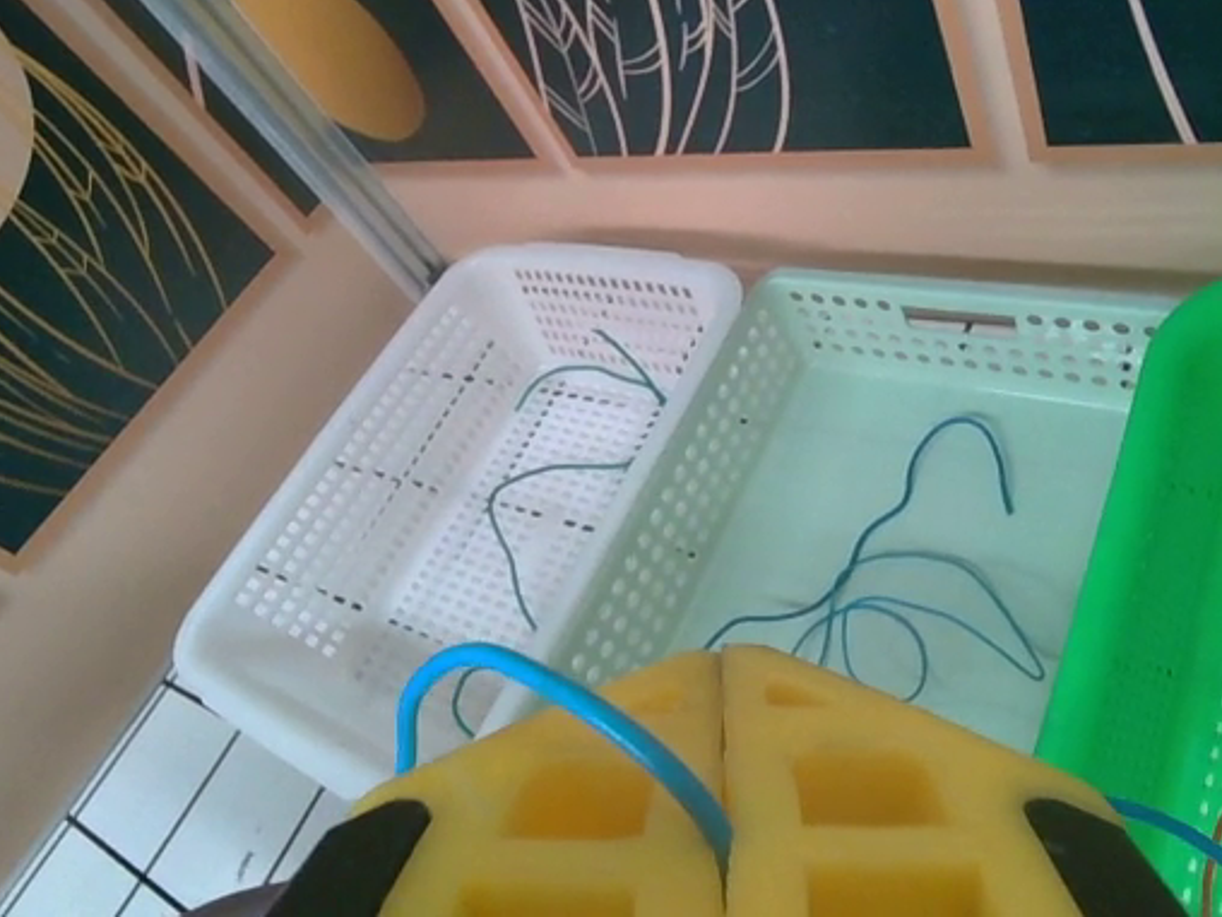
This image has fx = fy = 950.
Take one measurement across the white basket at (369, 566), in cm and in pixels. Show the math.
True span ~ 35.5 cm
Edge pixels: (277, 752), (642, 253)
Span in pixels = sqrt((642 - 277)**2 + (752 - 253)**2) = 618 px
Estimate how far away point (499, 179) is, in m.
0.794
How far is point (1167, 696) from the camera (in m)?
0.411
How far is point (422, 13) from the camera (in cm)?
66.8
